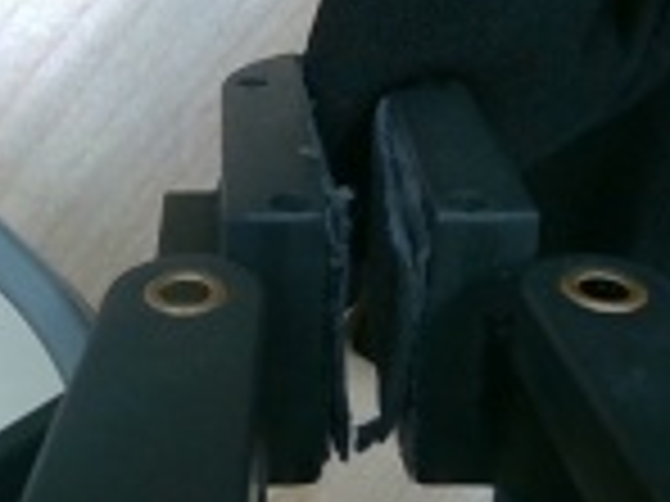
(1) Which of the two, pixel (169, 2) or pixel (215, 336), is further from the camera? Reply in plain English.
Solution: Of pixel (169, 2) and pixel (215, 336), the camera is farther from pixel (169, 2).
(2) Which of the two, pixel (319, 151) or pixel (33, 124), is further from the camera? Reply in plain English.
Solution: Of pixel (319, 151) and pixel (33, 124), the camera is farther from pixel (33, 124).
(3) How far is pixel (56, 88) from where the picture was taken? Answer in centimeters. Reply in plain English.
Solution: The distance from the camera to pixel (56, 88) is 19.0 centimeters.
